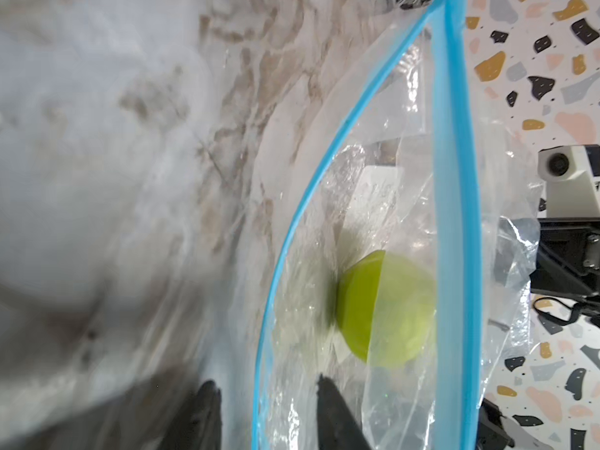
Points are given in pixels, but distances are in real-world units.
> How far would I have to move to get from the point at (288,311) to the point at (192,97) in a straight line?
That's roughly 103 millimetres.
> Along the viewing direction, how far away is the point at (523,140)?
It's 658 millimetres away.
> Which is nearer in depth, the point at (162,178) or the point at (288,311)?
Closer: the point at (162,178)
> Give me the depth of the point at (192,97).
Close to 80 millimetres.
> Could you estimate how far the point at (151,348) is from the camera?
It's 74 millimetres away.
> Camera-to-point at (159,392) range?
The point at (159,392) sits about 78 millimetres away.
